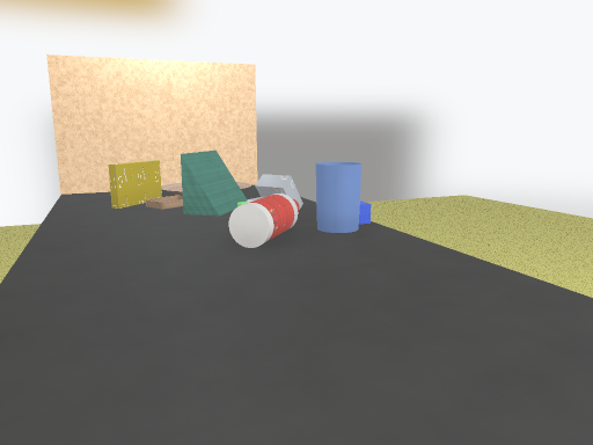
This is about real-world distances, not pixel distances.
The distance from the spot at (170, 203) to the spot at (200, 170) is 110 millimetres.
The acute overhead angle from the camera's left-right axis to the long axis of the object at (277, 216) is 71°.
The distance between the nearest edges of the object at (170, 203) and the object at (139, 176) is 28 millimetres.
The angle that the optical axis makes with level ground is 11°.
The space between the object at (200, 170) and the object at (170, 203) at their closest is 37 millimetres.
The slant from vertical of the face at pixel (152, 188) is 0°.
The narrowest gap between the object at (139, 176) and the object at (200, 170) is 141 millimetres.
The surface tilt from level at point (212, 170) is 57°.
